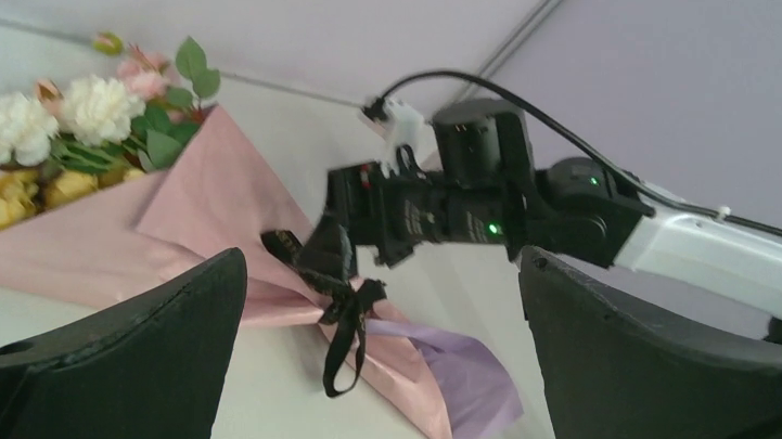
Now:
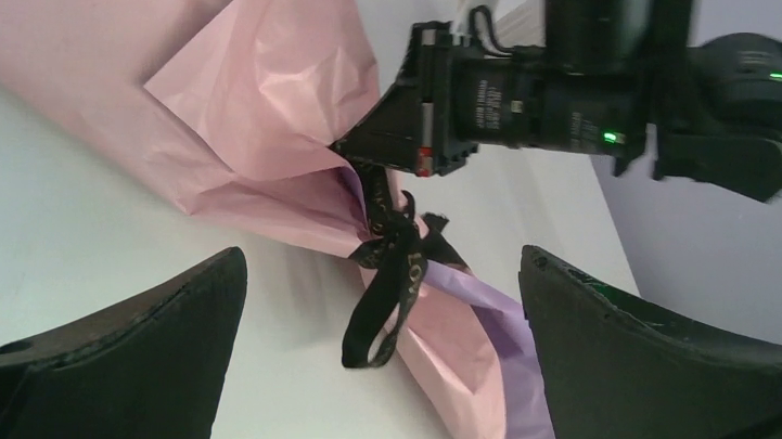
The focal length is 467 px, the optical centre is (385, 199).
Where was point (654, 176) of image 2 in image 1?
moved
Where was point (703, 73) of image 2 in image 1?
moved
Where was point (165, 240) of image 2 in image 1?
hidden
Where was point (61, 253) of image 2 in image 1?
hidden
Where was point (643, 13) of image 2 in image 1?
moved
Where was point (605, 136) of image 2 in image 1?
moved
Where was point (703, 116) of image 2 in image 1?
moved
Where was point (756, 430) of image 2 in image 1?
on the gripper
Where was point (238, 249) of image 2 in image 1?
on the gripper
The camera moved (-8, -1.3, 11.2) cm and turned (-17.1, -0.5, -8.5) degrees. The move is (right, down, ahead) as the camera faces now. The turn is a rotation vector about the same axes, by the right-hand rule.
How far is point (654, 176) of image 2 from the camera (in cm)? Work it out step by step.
In image 1: it moved, so can't triangulate
Depth ≈ 25.7 cm
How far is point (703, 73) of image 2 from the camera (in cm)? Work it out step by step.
In image 1: it moved, so can't triangulate
Depth ≈ 23.9 cm
